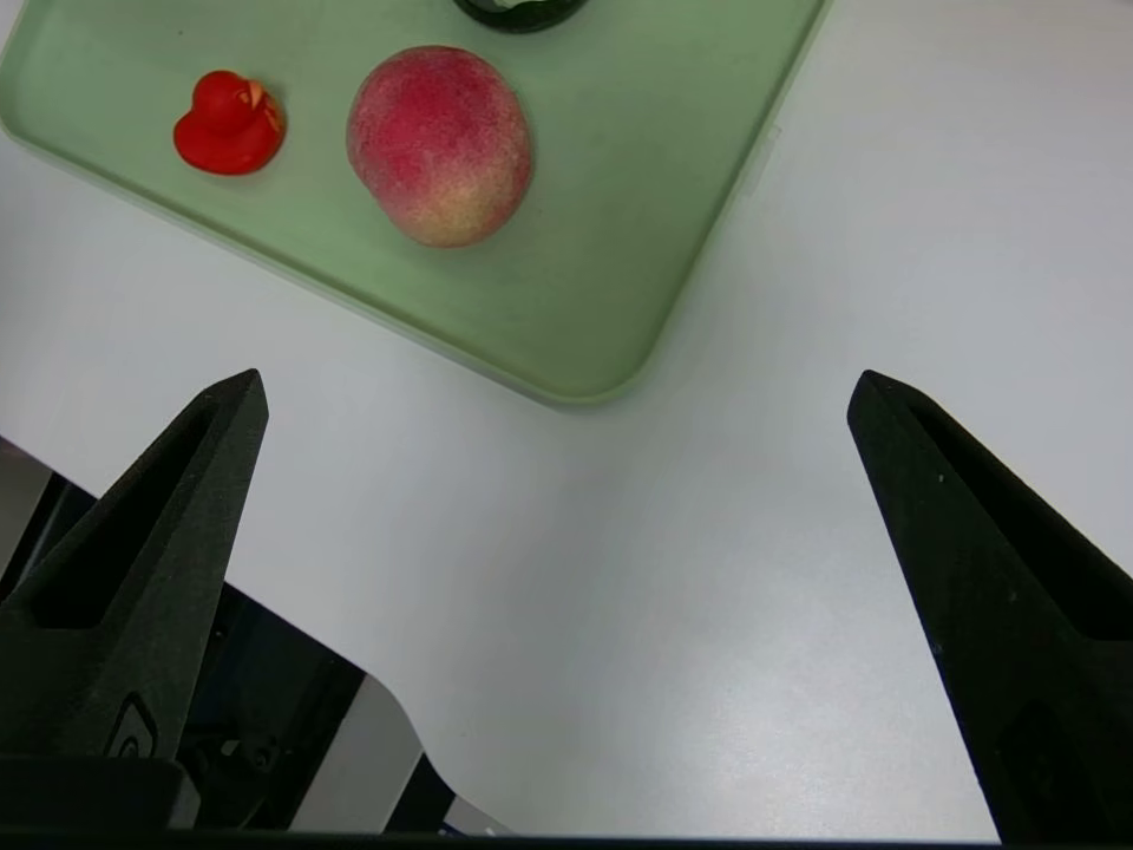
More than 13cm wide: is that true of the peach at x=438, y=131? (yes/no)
no
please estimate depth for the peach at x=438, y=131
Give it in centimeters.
27.4
